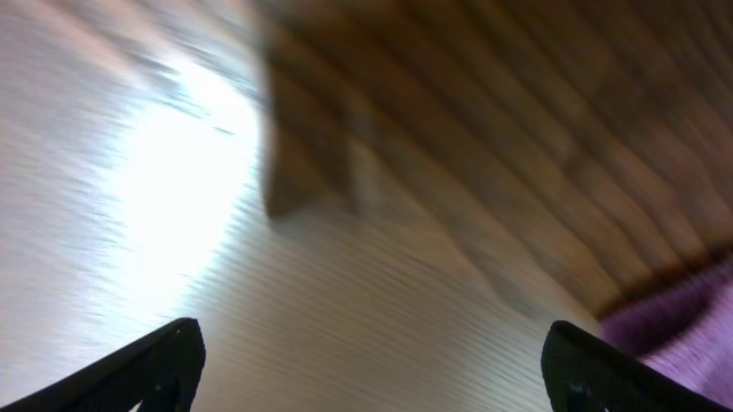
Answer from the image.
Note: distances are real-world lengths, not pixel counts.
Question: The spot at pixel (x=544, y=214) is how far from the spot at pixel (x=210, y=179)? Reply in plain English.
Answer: About 0.110 m, straight-line.

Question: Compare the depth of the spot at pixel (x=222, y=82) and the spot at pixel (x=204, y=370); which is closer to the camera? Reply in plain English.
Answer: The spot at pixel (x=222, y=82) is the nearer one.

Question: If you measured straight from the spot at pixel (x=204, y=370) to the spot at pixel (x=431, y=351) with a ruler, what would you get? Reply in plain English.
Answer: The distance is about 0.097 m.

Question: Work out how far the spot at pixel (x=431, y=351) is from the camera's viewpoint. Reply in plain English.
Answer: Its depth is about 0.160 m.

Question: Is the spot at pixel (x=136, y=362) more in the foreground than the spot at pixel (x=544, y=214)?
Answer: Yes.

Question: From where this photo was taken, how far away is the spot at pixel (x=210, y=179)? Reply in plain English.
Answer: It's 0.113 m away.

